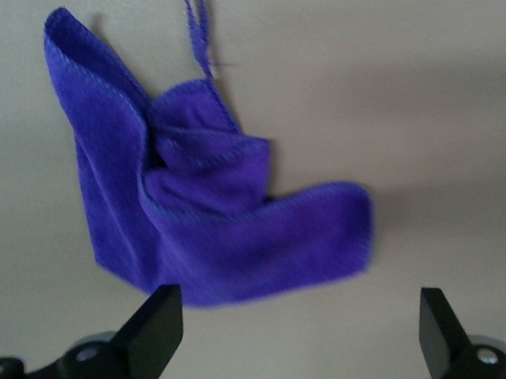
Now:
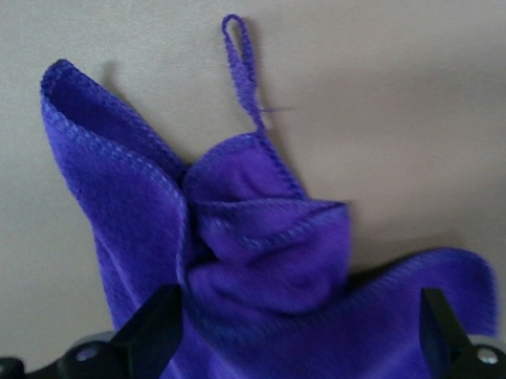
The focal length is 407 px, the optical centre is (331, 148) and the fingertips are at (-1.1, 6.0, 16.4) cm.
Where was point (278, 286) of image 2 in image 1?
[211, 192]
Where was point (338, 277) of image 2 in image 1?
[258, 193]
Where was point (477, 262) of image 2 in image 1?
[362, 194]
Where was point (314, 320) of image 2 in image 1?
[235, 218]
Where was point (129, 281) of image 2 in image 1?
[101, 179]
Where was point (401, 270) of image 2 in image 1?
[306, 194]
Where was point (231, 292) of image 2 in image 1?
[174, 190]
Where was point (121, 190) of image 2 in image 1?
[99, 111]
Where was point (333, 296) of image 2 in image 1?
[252, 205]
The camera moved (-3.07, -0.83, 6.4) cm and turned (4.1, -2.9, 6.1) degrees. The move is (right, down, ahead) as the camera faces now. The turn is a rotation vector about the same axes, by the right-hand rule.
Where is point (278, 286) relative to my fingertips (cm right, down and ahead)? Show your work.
Same point in image 1: (211, 192)
Lens distortion: small
Without the rotation = (211, 192) rotated by (-4.1, 2.9, -6.1) degrees = (239, 232)
Parallax in y = 232 - 286 = -54 px
Pixels from centre = 232 - 148 = 84 px
Depth = (focal length × move down - pixels from centre × move ahead) / parallax = (407 × (-0.83) - 84 × 6.4) / (-54) = (-337.81 - 537.6) / (-54) = -875.41 / (-54) = 16.2 cm
Right of the camera = (x - centre x) × depth / focal length = (278 - 331) × 16.2 / 407 = -2.1 cm
Down from the camera = (y - centre y) × depth / focal length = (286 - 148) × 16.2 / 407 = 5.5 cm
From the fingertips = (right, down, depth) - fingertips = (-2.1, 5.5, 16.2) - (-1.1, 6.0, 16.4) = (-1.0, -0.5, -0.2) cm
Is that point where the fingertips would close? yes
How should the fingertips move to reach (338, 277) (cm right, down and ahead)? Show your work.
Same point in image 1: (258, 193)
Lens distortion: small
Without the rotation = (258, 193) rotated by (-4.1, 2.9, -6.1) degrees = (285, 229)
Parallax in x = 285 - 338 = -53 px
Pixels from centre = 285 - 331 = -46 px
Depth = (focal length × move right - pixels from centre × move ahead) / parallax = (407 × (-3.07) - (-46) × 6.4) / (-53) = (-1249.49 - (-294.4)) / (-53) = -955.09 / (-53) = 18.0 cm
Right of the camera = (x - centre x) × depth / focal length = (338 - 331) × 18.0 / 407 = 0.3 cm
Down from the camera = (y - centre y) × depth / focal length = (277 - 148) × 18.0 / 407 = 5.7 cm
From the fingertips = (right, down, depth) - fingertips = (0.3, 5.7, 18.0) - (-1.1, 6.0, 16.4) = (1.4, -0.3, 1.6) cm
Is that point where the fingertips would close? no
